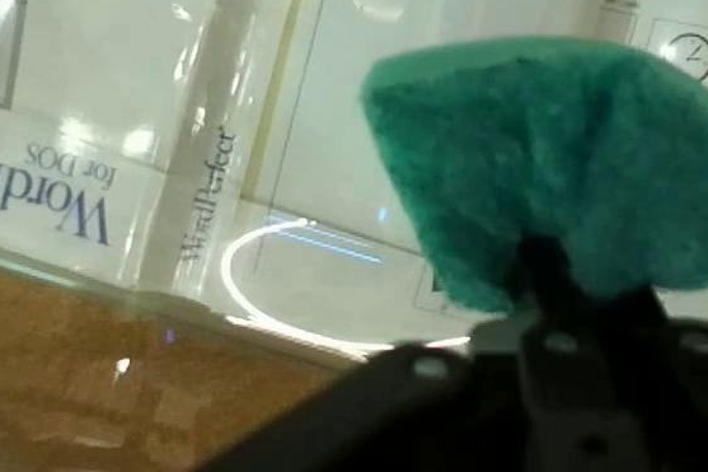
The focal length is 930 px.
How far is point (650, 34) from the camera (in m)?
0.36
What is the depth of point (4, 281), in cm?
36.2
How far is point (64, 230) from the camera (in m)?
0.35
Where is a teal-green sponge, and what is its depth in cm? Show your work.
Pixel: (599, 145)
Edges: (577, 39), (606, 296)
Apparent span = √((606 - 577)² + (296 - 39)²) = 259 px
Actual span ≈ 4.3 cm
Distance = focal length · actual span / apparent span = 930 · 4.3 / 259 = 15.4 cm
